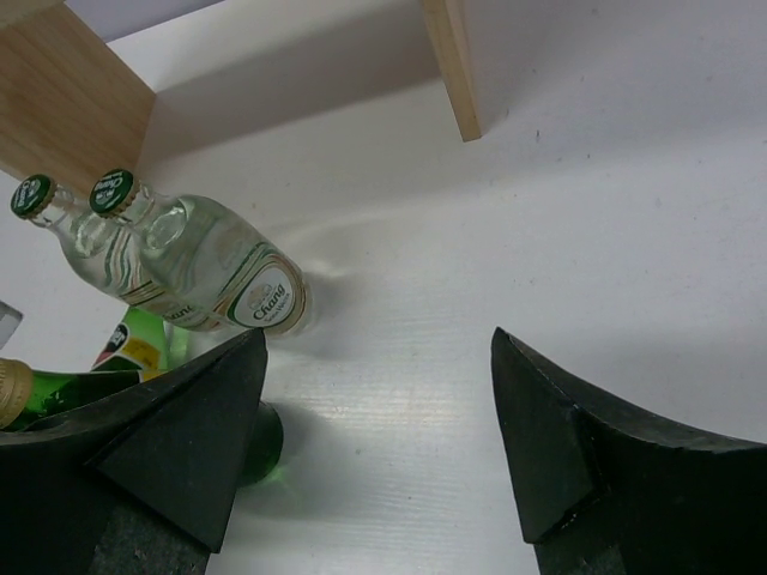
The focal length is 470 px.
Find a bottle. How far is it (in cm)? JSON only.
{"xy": [200, 250], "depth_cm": 27.1}
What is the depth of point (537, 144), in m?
0.357
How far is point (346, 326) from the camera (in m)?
0.352
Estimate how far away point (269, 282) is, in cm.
31.8
